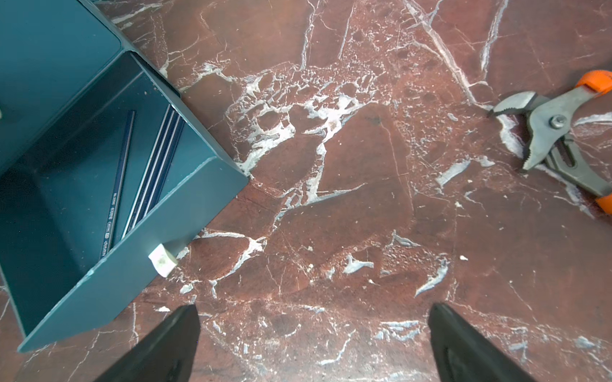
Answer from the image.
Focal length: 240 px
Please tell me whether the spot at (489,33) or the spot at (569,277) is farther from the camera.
I'd go with the spot at (489,33).

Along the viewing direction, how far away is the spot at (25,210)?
Somewhere near 25.0cm.

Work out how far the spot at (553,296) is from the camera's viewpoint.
The camera is 17.8cm from the spot at (553,296).

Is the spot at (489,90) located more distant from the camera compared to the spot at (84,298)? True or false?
True

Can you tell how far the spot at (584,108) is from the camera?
Around 19.9cm.

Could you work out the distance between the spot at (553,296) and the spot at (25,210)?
47.0cm

